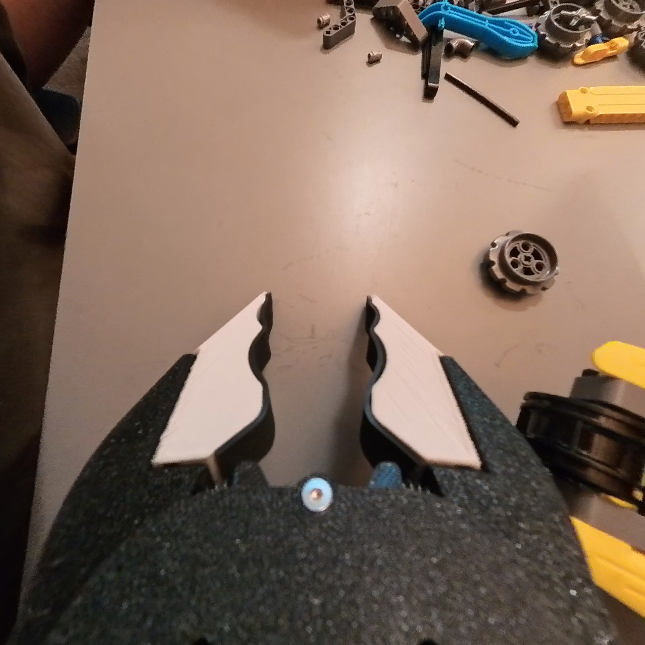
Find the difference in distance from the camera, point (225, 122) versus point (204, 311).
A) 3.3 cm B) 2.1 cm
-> A) 3.3 cm
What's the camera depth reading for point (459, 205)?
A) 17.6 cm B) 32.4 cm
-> A) 17.6 cm
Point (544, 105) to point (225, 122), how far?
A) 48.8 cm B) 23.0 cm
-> B) 23.0 cm
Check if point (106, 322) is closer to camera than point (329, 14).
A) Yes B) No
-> A) Yes
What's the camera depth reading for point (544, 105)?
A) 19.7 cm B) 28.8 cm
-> A) 19.7 cm
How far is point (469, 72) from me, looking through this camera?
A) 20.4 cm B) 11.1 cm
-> A) 20.4 cm
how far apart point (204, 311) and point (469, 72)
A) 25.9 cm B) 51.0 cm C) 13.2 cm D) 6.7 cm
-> A) 25.9 cm
